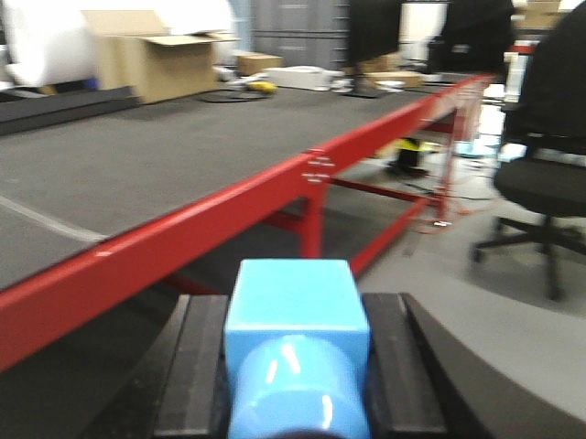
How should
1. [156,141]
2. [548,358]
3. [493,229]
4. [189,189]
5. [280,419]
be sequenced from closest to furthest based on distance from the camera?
[280,419]
[189,189]
[156,141]
[548,358]
[493,229]

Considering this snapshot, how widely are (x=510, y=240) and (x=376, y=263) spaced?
714 mm

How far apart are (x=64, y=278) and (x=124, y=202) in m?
0.257

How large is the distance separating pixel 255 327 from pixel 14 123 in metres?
1.173

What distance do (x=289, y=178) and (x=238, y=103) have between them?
1.887ft

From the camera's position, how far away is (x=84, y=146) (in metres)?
1.021

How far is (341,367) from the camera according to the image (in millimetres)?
92

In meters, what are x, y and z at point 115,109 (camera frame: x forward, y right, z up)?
(1.264, -0.483, 0.261)

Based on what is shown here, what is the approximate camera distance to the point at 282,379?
85 mm

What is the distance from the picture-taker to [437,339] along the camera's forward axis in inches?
3.72

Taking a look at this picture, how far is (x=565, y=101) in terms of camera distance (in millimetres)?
2030

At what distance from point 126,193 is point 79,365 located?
1.240 meters

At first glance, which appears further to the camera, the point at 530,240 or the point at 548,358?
the point at 530,240

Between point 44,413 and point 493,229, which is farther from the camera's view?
point 493,229

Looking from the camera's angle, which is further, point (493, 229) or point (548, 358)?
point (493, 229)

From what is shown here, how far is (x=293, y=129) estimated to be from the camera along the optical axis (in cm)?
111.5

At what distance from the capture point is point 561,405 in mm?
1623

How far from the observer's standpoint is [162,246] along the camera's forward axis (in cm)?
75.9

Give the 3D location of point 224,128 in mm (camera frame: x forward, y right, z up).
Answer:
(1111, -161, 184)

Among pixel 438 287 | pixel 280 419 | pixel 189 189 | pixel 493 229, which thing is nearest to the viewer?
pixel 280 419

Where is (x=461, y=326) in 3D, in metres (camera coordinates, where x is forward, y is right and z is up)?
(2.004, 0.747, -0.543)

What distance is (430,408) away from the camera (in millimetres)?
83

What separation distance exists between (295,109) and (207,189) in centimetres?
57.0
